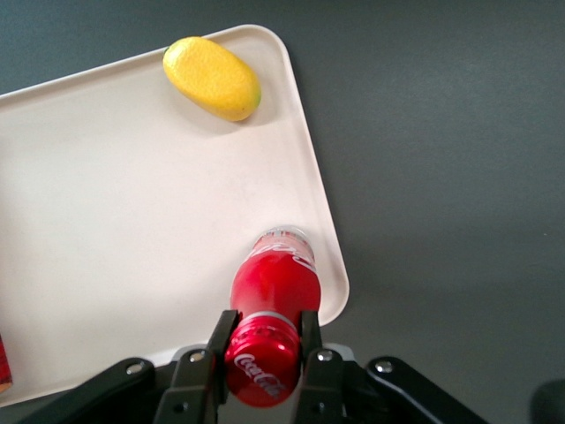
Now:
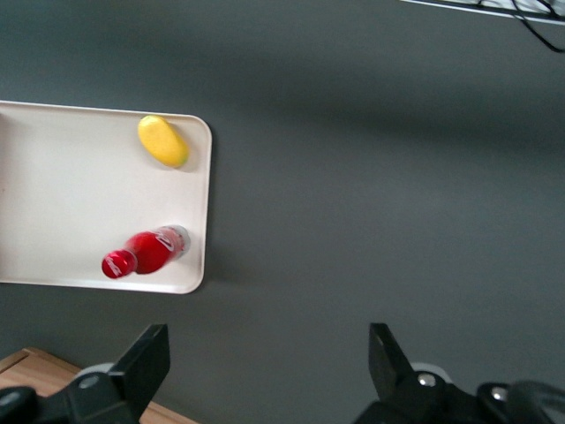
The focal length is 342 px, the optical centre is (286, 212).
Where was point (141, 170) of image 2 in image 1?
[190, 147]
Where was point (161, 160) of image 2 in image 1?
[221, 111]
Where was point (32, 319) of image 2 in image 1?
out of view
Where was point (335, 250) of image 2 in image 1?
[551, 169]
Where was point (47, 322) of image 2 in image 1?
out of view
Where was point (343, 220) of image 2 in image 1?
[550, 113]
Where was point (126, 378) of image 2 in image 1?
on the gripper
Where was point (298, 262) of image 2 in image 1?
[496, 210]
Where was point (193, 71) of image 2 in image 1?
out of view
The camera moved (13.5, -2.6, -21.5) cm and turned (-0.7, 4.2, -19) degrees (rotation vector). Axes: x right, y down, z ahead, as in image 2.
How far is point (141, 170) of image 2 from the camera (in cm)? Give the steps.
Match in image 1: (190, 147)
Lens distortion: small
Without the rotation = (190, 147) rotated by (0.7, -4.2, 19) degrees = (191, 109)
Shift in y = 109 − 170 = -61 px
Pixels from centre = 109 − 212 = -103 px
Depth = (focal length × move down − pixels from centre × move ahead) ÷ shift = (342 × (-2.6) − (-103) × (-21.5)) ÷ (-61) = (-889.2 − 2214.5) ÷ (-61) = -3103.7 ÷ (-61) = 50.9 cm
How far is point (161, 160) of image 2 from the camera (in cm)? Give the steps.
Match in image 1: (221, 111)
Lens distortion: small
Without the rotation = (221, 111) rotated by (0.7, -4.2, 19) degrees = (233, 85)
Shift in y = 85 − 160 = -75 px
Pixels from centre = 85 − 212 = -127 px
Depth = (focal length × move down − pixels from centre × move ahead) ÷ shift = (342 × (-2.6) − (-127) × (-21.5)) ÷ (-75) = (-889.2 − 2730.5) ÷ (-75) = -3619.7 ÷ (-75) = 48.3 cm
